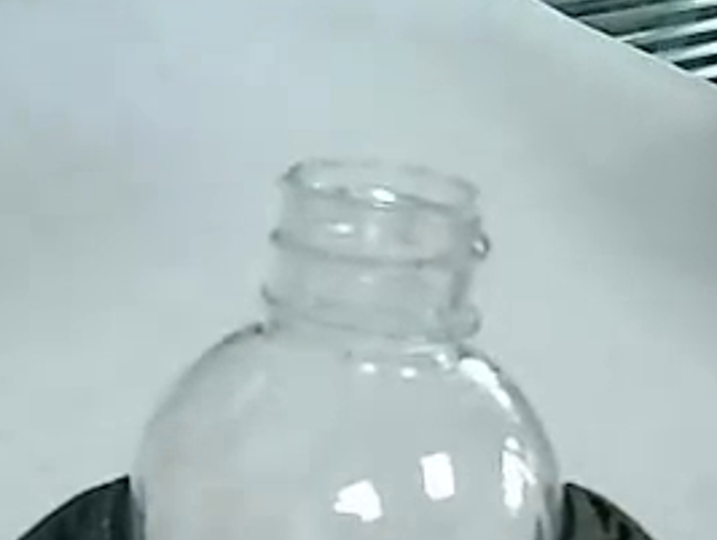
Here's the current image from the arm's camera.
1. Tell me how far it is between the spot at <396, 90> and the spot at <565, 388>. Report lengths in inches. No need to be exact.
Estimated: 9 inches.
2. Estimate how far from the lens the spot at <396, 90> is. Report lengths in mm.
Roughly 541 millimeters from the viewpoint.
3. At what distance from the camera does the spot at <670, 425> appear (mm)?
About 347 millimeters from the camera.
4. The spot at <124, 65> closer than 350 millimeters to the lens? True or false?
False
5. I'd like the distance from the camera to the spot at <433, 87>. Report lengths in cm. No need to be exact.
It's roughly 55 centimeters from the lens.
